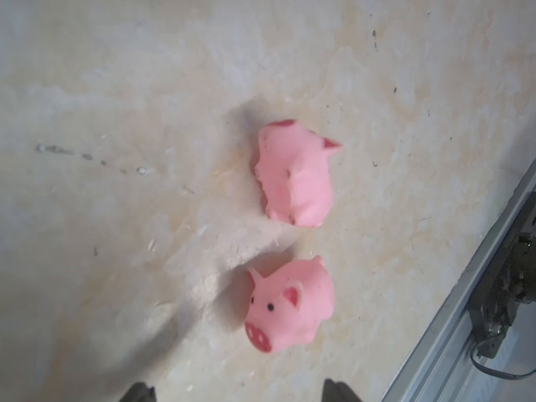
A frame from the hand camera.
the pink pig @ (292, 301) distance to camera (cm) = 11.8
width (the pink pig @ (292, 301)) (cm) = 3.8
